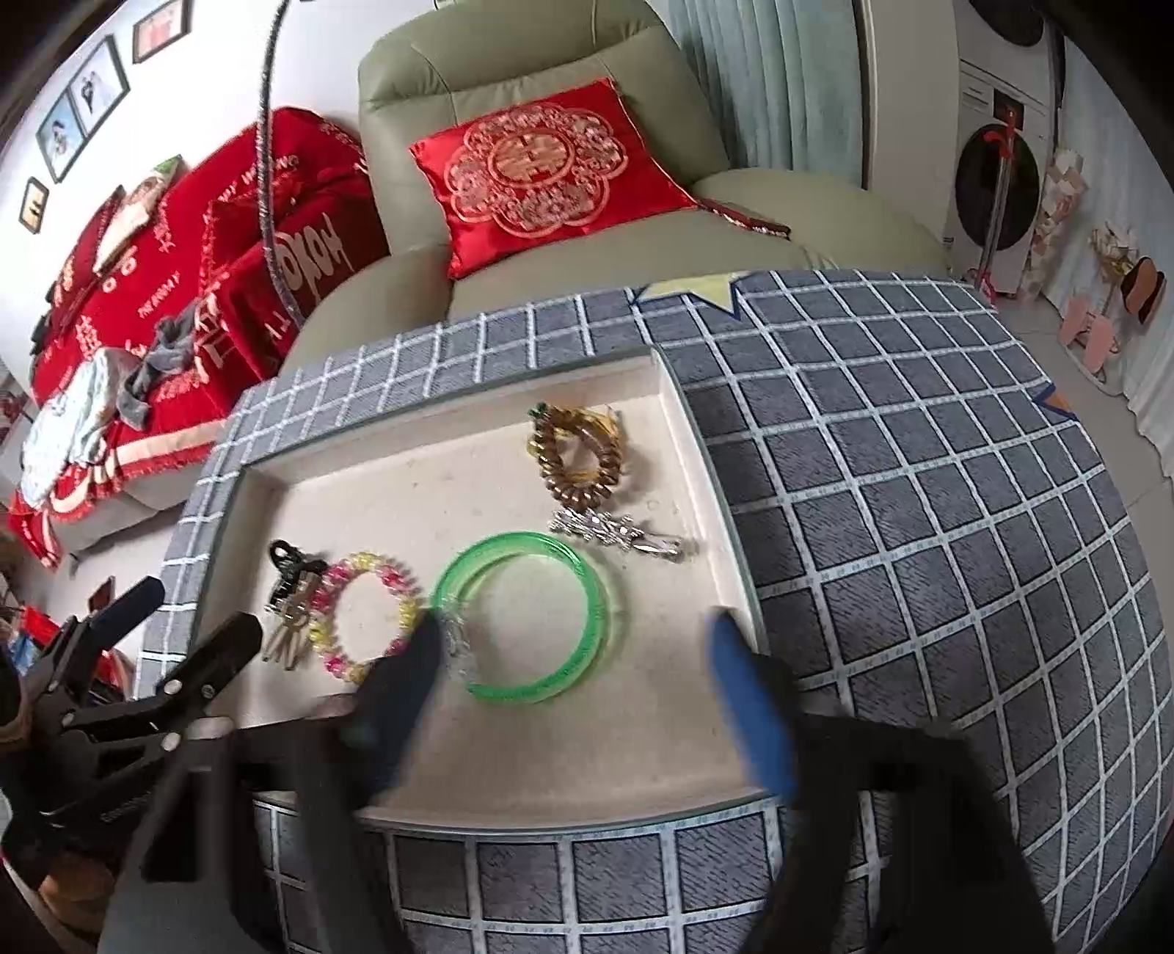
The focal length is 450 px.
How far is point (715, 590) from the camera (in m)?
0.181
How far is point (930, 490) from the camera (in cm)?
18.1
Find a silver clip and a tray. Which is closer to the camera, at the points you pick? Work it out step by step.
Silver clip: pixel (593, 525), depth: about 20.3 cm
Tray: pixel (637, 743), depth: about 15.3 cm
Depths: 15.3 < 20.3
Answer: tray
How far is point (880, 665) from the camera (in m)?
0.146
